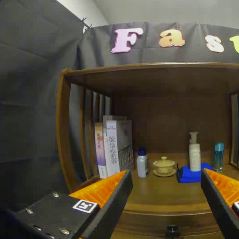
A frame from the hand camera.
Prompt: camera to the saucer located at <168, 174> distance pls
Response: It's 19 in away.

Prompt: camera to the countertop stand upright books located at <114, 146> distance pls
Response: It's 17 in away.

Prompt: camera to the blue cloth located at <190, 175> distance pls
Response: It's 17 in away.

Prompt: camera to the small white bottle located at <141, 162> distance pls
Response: It's 19 in away.

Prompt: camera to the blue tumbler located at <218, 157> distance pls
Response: It's 17 in away.

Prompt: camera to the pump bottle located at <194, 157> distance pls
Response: It's 18 in away.

